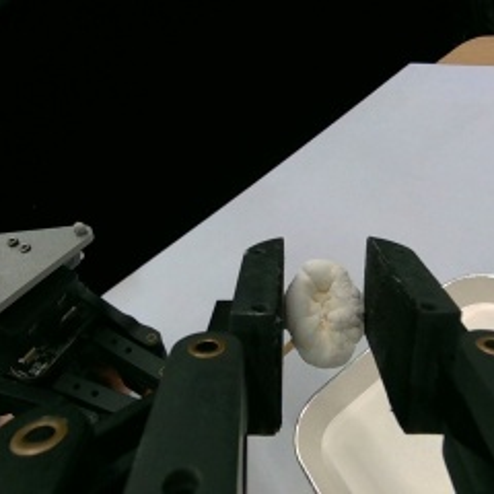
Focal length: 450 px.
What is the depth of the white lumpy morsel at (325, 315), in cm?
9.3
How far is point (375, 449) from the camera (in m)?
0.230
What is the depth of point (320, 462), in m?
0.237
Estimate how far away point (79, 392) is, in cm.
20.9
